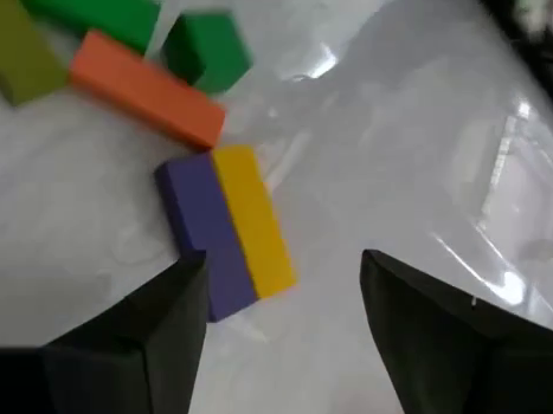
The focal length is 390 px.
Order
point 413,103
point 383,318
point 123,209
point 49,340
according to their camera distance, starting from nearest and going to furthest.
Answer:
1. point 383,318
2. point 49,340
3. point 123,209
4. point 413,103

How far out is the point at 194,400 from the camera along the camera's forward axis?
173 millimetres

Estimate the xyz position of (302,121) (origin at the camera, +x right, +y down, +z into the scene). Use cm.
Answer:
(1.6, -5.4, 24.6)

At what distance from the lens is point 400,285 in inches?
3.35

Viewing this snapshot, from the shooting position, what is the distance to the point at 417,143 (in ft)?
1.02

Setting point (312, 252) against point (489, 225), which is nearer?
point (312, 252)

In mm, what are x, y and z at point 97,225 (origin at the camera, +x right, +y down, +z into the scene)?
(-79, 8, 163)

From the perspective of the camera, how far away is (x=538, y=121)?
0.45 meters

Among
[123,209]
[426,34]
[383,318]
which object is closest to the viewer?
[383,318]

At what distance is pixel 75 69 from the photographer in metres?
0.15

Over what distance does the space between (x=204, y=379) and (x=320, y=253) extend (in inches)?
3.80

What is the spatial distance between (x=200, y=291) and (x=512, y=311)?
330mm

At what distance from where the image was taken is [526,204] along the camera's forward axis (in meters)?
0.39

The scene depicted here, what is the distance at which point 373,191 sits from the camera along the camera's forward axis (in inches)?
10.63

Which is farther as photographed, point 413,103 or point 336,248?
point 413,103

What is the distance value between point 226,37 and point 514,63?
0.40 metres

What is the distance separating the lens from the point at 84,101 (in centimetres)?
17.0

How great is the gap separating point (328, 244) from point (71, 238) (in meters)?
0.14

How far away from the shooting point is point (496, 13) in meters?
0.43

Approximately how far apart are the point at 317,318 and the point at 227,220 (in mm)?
82

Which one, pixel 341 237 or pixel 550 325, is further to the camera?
pixel 550 325

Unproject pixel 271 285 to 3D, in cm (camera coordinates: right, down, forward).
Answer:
(-0.3, 3.9, 19.0)

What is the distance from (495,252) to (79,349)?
35.7 centimetres
